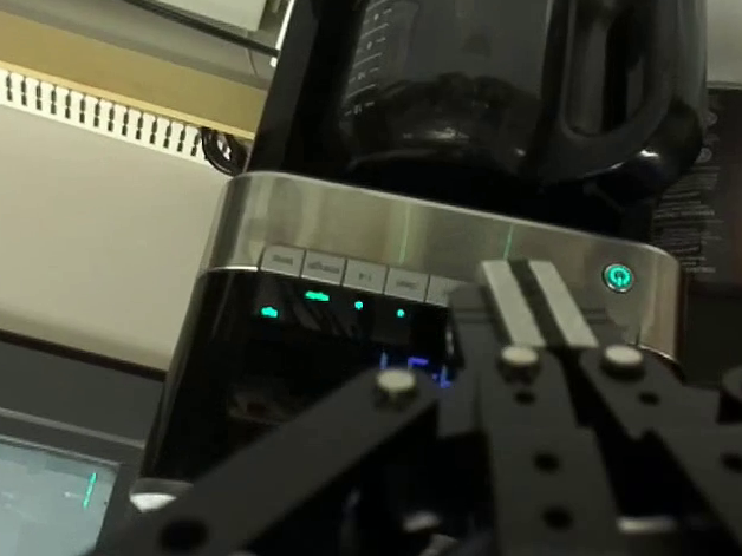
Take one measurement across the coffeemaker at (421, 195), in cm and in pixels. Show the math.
Physical span ≈ 19.0 cm
Edge pixels: (255, 145), (680, 273)
Span in the image = sqrt((680 - 255)^2 + (273 - 145)^2) = 444 px
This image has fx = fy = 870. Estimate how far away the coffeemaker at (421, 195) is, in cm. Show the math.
Depth = focal length * physical span / span in the image = 870 * 19.0 / 444 = 37.2 cm
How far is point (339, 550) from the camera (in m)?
0.115
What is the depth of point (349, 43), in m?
0.433
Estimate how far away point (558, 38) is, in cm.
40.6
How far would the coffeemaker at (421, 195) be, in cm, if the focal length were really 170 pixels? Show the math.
Depth = focal length * physical span / span in the image = 170 * 19.0 / 444 = 7.3 cm
